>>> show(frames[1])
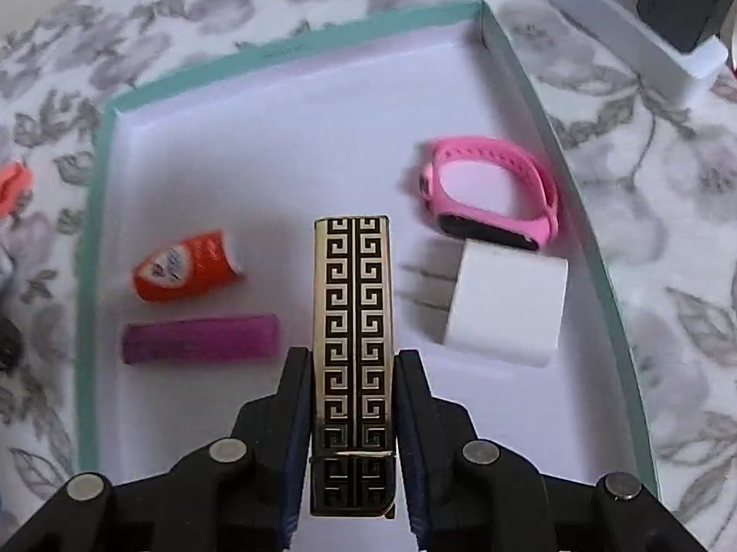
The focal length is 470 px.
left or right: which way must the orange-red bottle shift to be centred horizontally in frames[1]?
right
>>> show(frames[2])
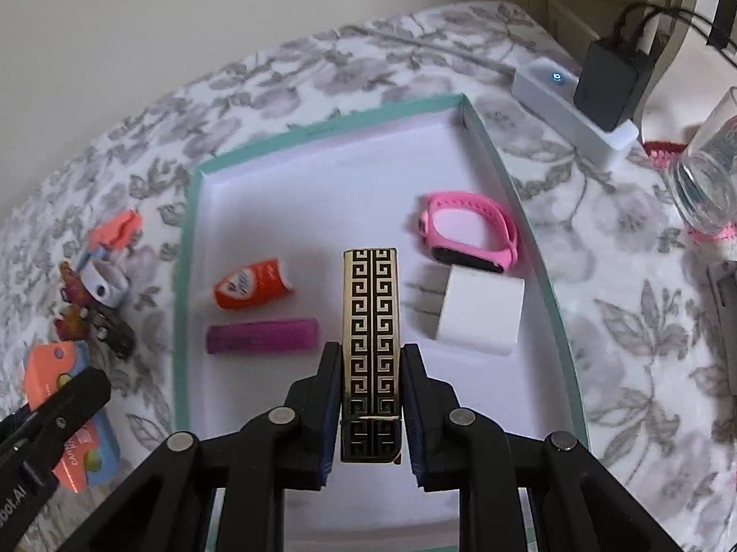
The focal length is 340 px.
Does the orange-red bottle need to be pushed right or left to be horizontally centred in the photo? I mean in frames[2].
right
